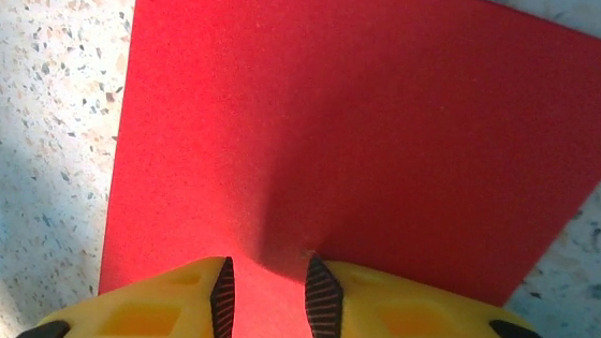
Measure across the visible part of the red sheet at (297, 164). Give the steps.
Actual span ≈ 9.7 cm
Endpoints: (123, 106), (546, 247)
Span in the image = √((546 − 123)² + (247 − 106)²) = 446 px
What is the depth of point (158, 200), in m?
0.11
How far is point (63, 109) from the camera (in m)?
0.13
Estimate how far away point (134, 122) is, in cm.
11.0
